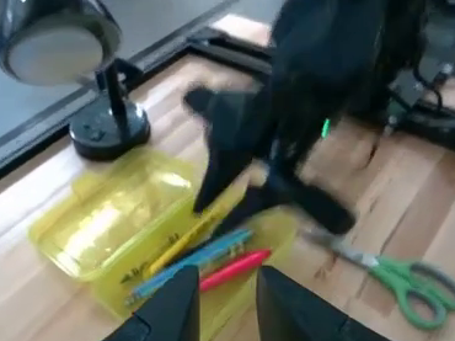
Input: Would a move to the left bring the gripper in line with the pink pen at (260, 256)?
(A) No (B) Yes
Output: (A)
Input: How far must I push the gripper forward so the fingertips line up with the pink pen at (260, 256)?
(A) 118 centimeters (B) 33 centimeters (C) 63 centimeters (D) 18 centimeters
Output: (B)
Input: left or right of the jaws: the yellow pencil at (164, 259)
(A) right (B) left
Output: (B)
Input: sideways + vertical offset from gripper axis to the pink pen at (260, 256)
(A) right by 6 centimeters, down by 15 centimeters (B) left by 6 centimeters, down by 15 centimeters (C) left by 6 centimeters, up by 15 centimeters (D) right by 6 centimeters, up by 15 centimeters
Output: (A)
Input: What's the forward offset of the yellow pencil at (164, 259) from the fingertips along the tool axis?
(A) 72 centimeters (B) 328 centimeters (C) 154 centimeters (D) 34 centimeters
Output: (D)
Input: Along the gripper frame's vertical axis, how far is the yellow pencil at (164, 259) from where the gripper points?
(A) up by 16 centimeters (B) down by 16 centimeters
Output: (B)
